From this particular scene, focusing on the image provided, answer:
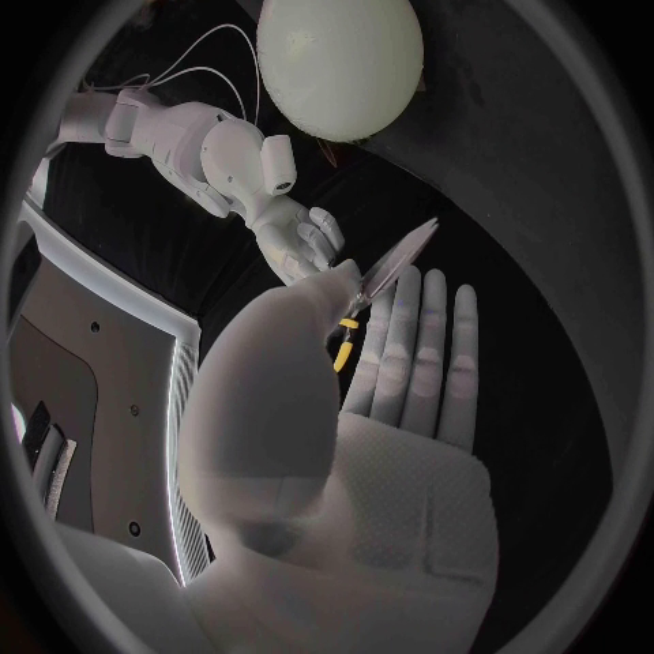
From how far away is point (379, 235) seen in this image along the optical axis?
2.218ft

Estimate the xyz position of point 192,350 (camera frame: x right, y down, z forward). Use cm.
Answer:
(-118.8, 15.6, 134.7)

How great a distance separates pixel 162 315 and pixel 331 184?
61.85 inches

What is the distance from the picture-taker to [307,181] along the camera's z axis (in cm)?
103.4

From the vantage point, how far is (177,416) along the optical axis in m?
1.033

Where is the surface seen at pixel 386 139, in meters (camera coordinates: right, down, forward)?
(0.112, -0.301, 0.286)

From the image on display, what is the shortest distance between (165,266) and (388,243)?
160.2 centimetres

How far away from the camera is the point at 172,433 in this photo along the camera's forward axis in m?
0.948

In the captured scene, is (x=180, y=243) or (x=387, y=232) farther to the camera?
(x=180, y=243)

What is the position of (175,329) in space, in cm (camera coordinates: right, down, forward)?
(-133.8, 0.4, 127.5)

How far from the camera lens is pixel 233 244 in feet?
3.986

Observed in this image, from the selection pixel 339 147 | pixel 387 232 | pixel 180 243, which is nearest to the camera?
pixel 339 147

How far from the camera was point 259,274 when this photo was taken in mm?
1089

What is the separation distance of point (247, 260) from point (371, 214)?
0.928 meters

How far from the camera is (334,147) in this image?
0.987 feet

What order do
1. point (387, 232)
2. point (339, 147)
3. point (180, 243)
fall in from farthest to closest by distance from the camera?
point (180, 243) → point (387, 232) → point (339, 147)

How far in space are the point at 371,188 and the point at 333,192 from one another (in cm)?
24.1

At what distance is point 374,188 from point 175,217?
4.175 ft

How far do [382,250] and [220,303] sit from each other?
1.292 metres

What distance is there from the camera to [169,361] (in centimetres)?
113.7

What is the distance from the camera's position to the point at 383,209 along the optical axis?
27.42 inches
